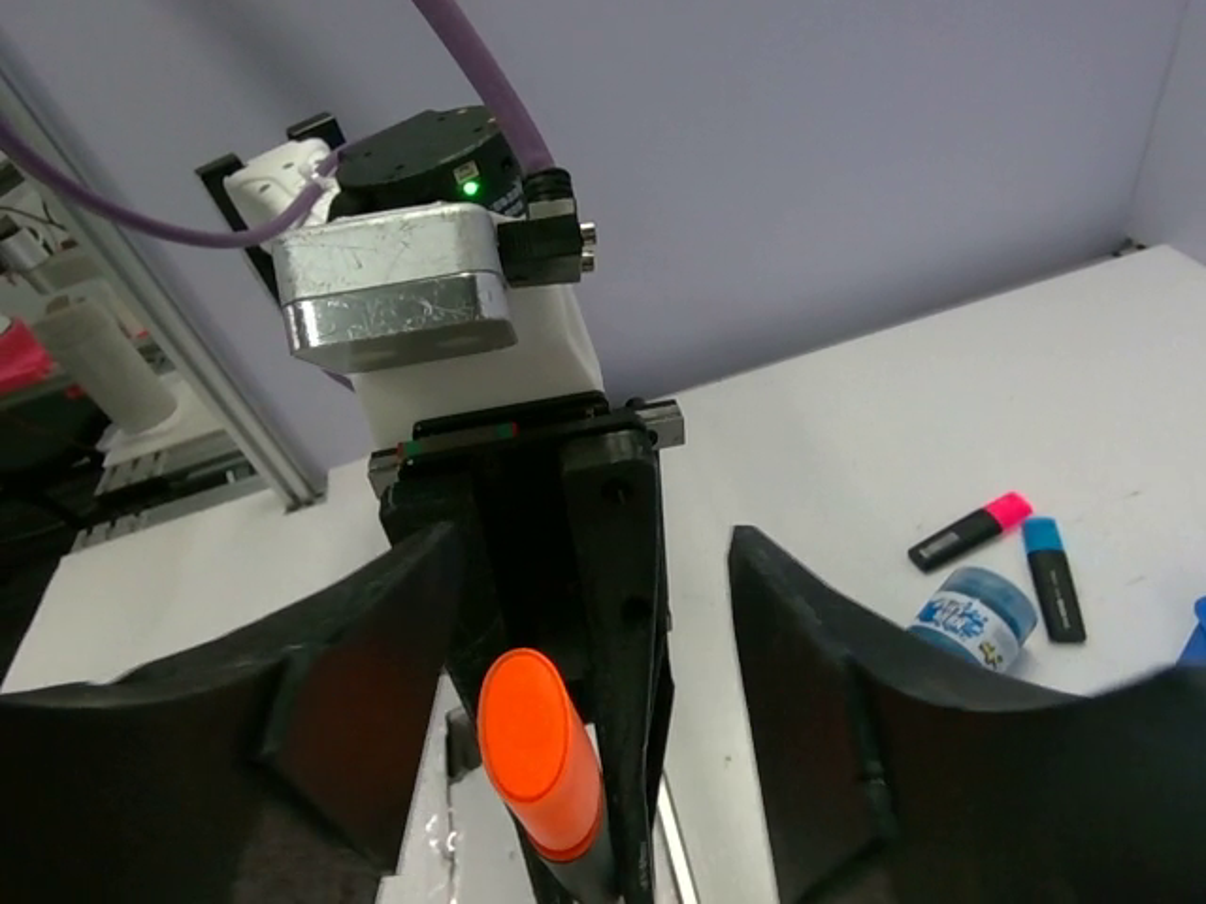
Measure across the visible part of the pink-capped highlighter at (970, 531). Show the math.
Physical size ~ 10.9 cm
Edges: (914, 562), (1027, 501)
Size in the image = sqrt((1027 - 914)**2 + (562 - 501)**2) = 128 px
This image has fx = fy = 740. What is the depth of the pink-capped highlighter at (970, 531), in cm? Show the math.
Depth = focal length * physical size / size in the image = 740 * 10.9 / 128 = 63.0 cm
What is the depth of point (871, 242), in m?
0.81
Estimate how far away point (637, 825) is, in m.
0.17
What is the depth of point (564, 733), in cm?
11.8
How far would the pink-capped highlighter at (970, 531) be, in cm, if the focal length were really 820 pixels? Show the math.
Depth = focal length * physical size / size in the image = 820 * 10.9 / 128 = 69.8 cm
